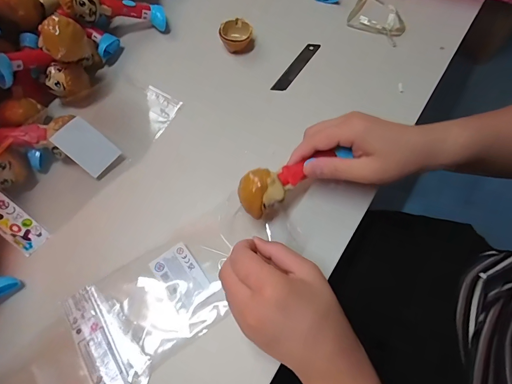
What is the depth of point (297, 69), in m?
0.420
